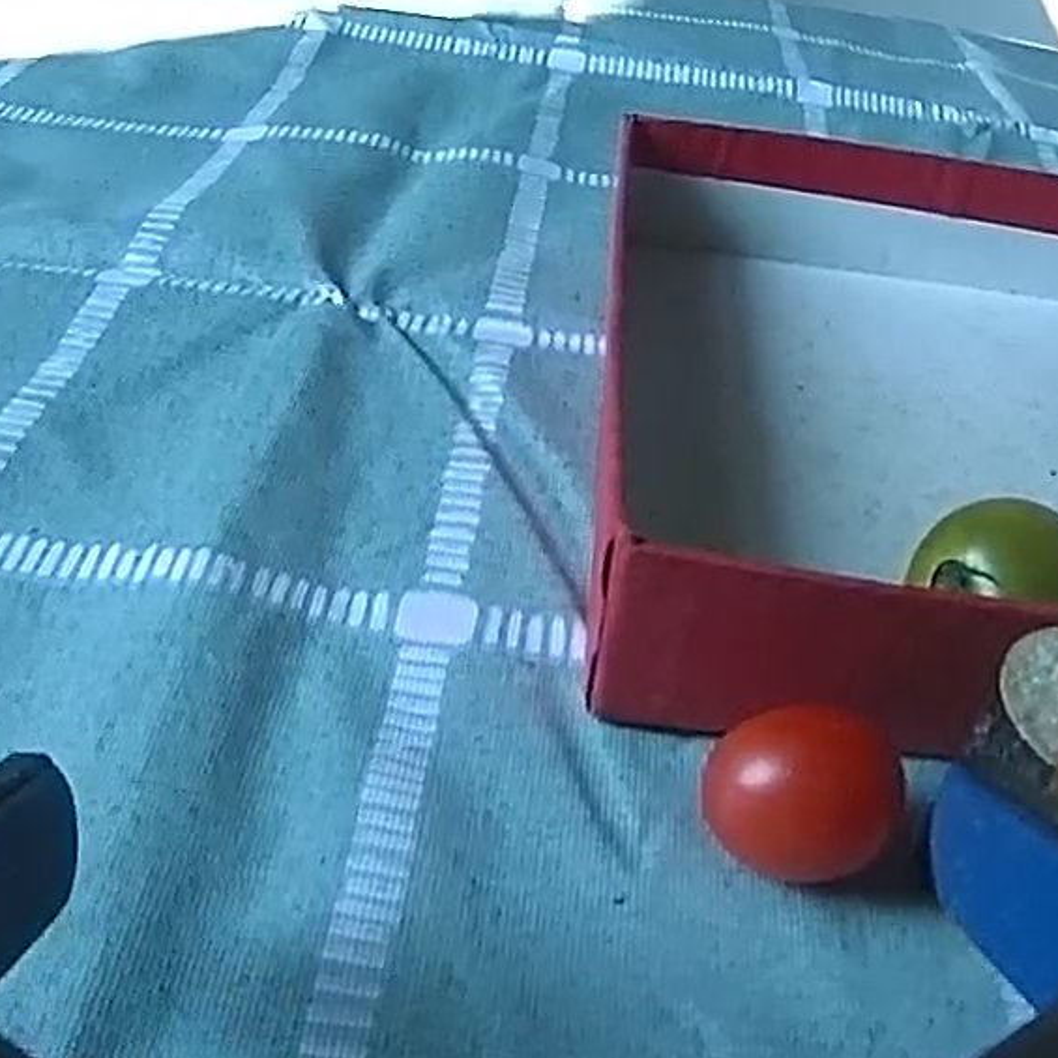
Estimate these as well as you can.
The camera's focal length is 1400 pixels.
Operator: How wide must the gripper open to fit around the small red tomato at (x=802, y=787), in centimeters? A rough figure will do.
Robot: Approximately 3 centimeters.
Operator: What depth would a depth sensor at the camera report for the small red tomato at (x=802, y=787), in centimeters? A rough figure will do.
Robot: The small red tomato at (x=802, y=787) sits about 17 centimeters away.
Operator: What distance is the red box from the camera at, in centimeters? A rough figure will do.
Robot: It's 32 centimeters away.
